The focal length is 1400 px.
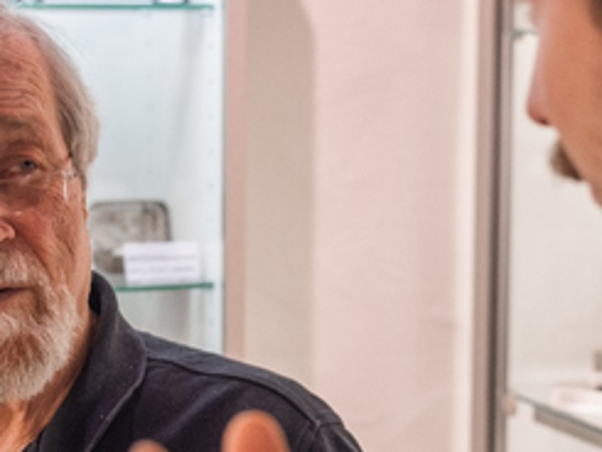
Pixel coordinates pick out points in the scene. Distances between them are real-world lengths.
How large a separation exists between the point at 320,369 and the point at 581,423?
66 centimetres

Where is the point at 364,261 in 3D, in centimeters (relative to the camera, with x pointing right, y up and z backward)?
(14, -8, -306)

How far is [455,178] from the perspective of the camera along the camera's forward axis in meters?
3.08

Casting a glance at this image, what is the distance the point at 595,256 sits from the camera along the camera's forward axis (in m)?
2.73

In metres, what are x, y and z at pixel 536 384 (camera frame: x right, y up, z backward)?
(0.49, -0.33, -2.91)

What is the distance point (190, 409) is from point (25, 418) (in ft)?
0.65

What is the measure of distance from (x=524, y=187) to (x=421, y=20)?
44 centimetres

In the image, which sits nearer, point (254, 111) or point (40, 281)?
point (40, 281)

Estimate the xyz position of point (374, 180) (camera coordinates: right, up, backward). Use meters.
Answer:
(0.16, 0.10, -3.05)

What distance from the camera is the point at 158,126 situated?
265cm

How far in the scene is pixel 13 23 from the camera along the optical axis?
5.59ft

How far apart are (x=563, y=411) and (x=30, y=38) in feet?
4.58

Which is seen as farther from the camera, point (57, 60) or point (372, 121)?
point (372, 121)

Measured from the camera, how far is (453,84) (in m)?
3.07

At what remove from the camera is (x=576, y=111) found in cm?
85

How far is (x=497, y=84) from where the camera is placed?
2.96 m

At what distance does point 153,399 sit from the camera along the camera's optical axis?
1.60m

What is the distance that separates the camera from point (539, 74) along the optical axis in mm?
879

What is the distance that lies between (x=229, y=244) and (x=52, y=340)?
881 mm

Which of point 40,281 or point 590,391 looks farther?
point 590,391

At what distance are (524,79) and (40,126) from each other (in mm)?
1456
